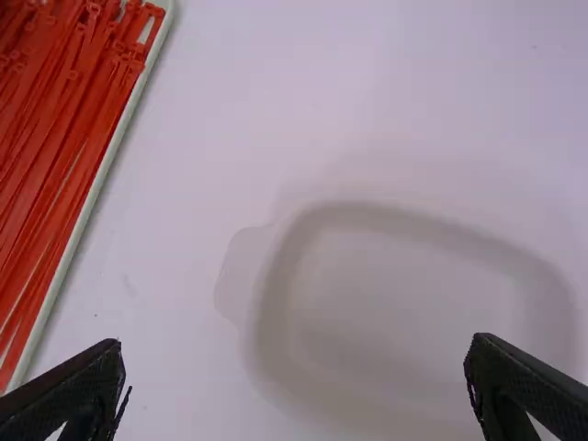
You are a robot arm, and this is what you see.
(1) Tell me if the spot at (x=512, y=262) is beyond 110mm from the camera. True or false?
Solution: true
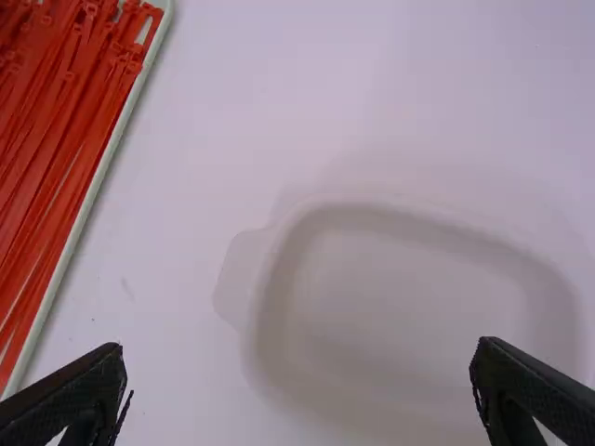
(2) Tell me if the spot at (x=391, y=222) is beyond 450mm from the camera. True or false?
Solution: false
